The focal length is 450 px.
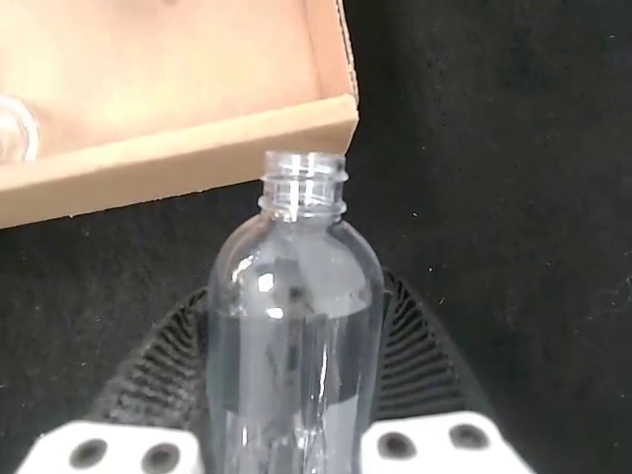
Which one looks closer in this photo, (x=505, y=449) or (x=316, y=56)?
(x=505, y=449)

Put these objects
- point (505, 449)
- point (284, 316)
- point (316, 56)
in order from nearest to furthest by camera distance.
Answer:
point (505, 449) → point (284, 316) → point (316, 56)

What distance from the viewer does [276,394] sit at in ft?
0.34

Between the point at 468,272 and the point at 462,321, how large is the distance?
1.8 centimetres

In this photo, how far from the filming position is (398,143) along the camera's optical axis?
0.559 ft

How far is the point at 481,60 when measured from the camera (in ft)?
0.56

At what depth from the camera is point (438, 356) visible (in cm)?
9.7

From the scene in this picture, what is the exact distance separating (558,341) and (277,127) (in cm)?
13.0

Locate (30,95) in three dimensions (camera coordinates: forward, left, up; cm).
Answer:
(16.6, 10.3, 5.0)

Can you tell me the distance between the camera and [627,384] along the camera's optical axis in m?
0.17

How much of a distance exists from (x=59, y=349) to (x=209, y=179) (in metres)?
0.09

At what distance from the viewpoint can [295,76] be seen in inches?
6.54

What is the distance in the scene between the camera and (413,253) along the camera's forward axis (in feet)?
0.55

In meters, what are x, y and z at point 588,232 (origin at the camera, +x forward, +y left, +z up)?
(0.168, -0.104, -0.001)

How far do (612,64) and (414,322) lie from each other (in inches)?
5.50

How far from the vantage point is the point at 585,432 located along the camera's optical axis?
0.540 feet

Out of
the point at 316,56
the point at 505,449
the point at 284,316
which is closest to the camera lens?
the point at 505,449

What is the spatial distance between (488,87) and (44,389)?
200 millimetres

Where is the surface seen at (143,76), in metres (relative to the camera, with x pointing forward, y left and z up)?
(0.166, 0.061, 0.057)

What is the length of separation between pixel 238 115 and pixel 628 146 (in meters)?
0.15

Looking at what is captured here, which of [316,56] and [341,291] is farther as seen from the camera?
[316,56]

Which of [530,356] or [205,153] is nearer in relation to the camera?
[205,153]

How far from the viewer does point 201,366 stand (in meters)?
0.10
